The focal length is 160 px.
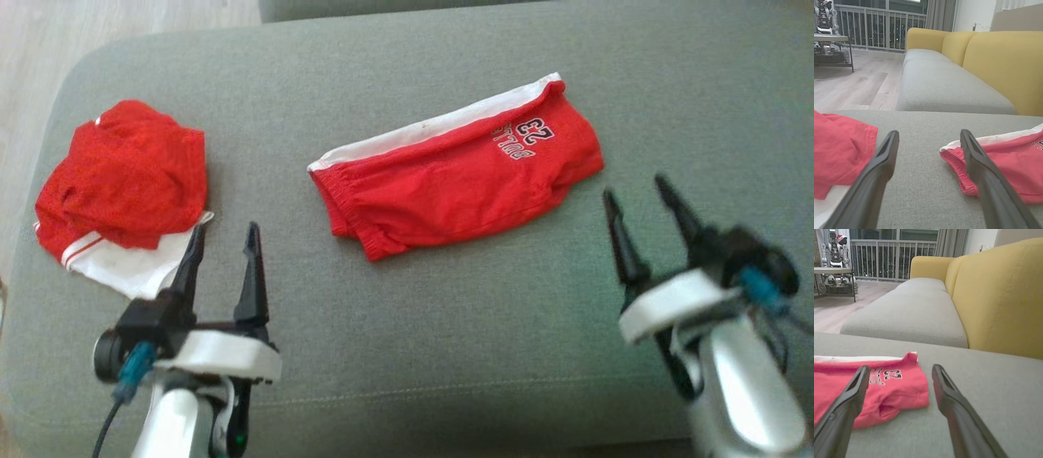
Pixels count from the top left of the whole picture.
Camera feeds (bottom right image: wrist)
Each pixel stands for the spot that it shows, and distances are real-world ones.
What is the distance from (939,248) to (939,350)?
3.037 metres

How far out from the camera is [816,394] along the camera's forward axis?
19.0cm

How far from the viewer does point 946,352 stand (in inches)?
16.35

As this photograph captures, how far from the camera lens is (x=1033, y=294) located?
469mm

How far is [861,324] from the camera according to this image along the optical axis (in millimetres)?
614

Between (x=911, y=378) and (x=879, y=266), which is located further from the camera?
(x=879, y=266)

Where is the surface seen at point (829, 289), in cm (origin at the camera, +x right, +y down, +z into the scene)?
(-156.0, -87.3, 226.7)

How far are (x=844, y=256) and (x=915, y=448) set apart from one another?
289.2 cm

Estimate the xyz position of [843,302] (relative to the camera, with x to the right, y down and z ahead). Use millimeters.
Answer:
(-1160, -562, 2000)

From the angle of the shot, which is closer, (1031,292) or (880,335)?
(1031,292)

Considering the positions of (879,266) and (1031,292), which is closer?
(1031,292)

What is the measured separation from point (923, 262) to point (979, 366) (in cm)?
232.5

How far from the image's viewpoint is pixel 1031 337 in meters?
0.521

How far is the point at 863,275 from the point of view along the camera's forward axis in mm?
3262

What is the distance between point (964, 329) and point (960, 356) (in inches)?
13.94

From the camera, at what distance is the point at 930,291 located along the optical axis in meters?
1.321

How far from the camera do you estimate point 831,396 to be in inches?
7.62
